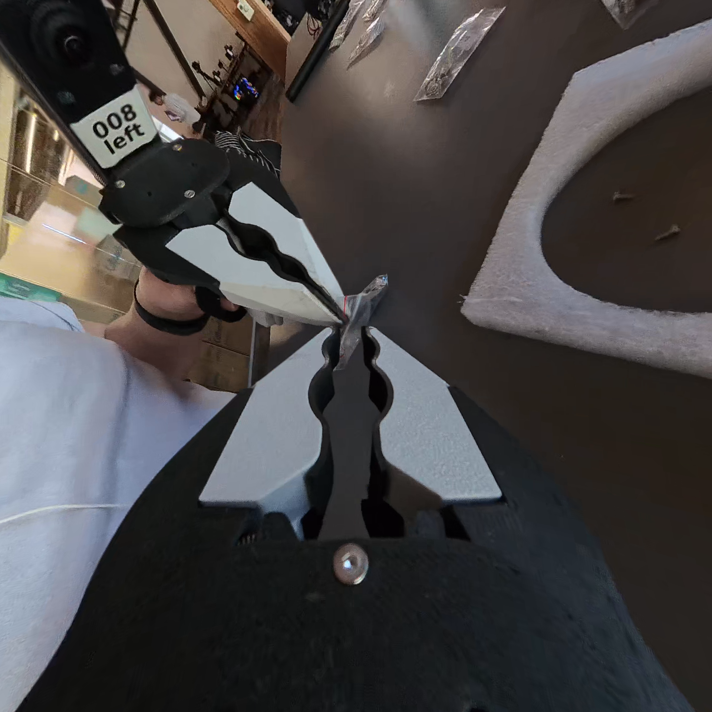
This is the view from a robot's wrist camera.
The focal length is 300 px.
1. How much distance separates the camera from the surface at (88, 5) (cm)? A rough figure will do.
12 cm
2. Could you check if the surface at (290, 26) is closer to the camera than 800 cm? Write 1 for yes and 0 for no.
1
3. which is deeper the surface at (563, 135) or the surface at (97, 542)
The surface at (97, 542)
